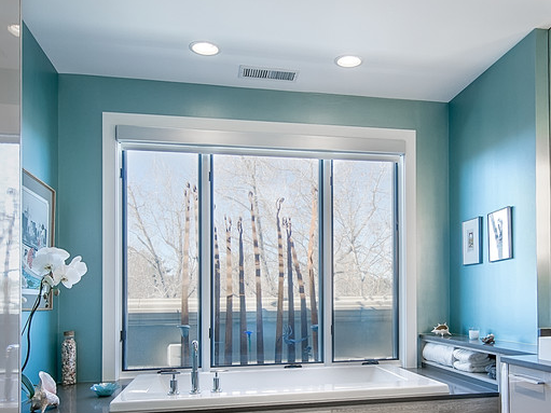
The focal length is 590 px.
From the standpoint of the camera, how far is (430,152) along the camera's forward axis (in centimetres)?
449

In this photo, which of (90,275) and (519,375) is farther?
(90,275)

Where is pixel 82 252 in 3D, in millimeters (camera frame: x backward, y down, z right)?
(-4079, 326, -1268)

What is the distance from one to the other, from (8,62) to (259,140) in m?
2.43

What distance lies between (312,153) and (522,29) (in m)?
1.69

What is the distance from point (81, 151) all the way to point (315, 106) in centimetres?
165

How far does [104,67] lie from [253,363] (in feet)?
7.33

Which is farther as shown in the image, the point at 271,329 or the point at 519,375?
the point at 271,329

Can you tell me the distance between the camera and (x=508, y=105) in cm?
356

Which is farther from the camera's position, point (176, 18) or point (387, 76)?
point (387, 76)

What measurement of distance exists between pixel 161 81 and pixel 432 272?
2.39 metres

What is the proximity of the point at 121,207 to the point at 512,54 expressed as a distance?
2742 mm

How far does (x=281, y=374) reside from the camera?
163 inches

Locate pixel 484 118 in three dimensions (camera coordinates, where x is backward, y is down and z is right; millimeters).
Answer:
(-3901, -588, 1409)

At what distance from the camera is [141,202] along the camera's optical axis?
14.0ft

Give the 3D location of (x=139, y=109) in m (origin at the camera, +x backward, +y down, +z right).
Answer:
(-4.27, -0.64, -0.91)

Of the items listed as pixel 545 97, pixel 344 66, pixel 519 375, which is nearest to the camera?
pixel 519 375

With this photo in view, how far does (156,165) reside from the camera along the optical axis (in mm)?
4331

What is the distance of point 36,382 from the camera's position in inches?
139

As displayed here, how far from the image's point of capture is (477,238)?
3.89m

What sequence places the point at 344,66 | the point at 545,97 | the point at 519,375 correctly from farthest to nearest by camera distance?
the point at 344,66 > the point at 545,97 > the point at 519,375

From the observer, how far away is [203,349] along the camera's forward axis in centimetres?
416

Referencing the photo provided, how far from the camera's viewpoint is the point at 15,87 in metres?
2.03
